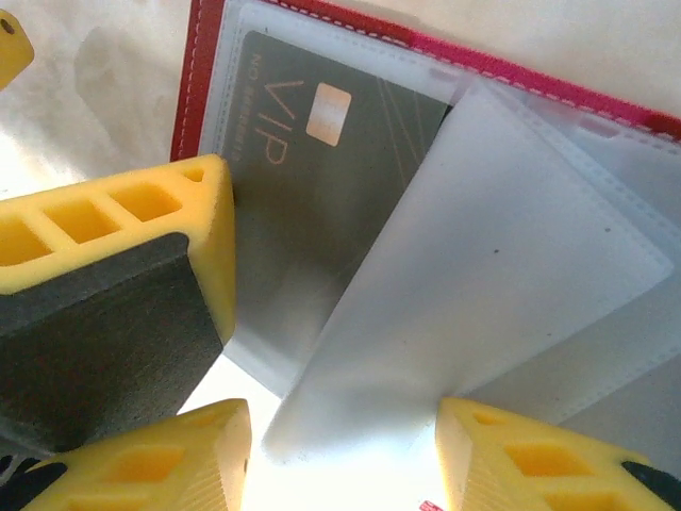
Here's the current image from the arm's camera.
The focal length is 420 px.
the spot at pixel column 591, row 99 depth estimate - 69mm
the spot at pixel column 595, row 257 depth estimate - 71mm
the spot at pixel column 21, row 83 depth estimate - 159mm
